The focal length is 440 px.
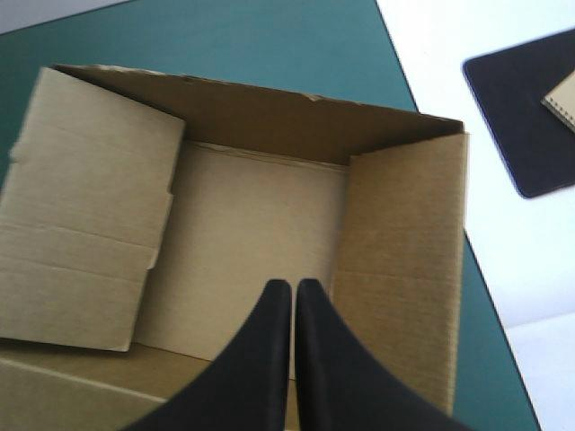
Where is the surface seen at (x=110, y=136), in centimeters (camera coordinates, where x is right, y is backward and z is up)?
(-12.3, -31.2, 4.1)

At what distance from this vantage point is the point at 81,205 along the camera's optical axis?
0.972 ft

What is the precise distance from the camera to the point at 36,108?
0.28 m

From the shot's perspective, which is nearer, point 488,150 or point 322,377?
point 322,377

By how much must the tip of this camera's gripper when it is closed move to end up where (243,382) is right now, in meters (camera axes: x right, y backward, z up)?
(-0.008, 0.050, 0.002)

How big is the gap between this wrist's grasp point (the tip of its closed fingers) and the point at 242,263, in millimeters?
255

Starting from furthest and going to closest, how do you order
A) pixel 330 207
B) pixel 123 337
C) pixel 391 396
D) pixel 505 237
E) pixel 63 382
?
pixel 505 237
pixel 330 207
pixel 123 337
pixel 63 382
pixel 391 396

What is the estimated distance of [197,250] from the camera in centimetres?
37.8

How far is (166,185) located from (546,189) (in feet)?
1.41

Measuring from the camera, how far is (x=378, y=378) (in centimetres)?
7.5

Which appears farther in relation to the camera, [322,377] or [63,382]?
[63,382]

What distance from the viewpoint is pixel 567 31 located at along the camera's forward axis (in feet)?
1.85

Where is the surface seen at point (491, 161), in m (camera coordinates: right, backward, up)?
(0.244, -0.531, 0.040)

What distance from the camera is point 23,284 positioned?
0.27m

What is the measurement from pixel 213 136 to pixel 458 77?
1.119 ft

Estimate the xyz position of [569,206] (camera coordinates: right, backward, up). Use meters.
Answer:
(0.320, -0.508, -0.014)

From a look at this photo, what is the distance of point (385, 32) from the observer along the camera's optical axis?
0.42 meters

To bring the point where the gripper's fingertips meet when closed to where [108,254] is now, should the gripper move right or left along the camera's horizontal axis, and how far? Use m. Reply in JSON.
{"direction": "left", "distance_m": 0.124}

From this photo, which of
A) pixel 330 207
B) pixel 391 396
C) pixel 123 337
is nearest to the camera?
pixel 391 396

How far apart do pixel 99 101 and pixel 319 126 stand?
0.15 meters

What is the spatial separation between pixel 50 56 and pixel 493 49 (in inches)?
19.99

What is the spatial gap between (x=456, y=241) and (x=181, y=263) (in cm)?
22.6

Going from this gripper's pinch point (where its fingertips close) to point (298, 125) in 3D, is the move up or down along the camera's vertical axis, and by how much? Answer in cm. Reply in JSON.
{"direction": "up", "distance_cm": 8.1}

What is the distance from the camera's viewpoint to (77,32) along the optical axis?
17.44 inches

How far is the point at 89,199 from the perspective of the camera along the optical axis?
0.984ft
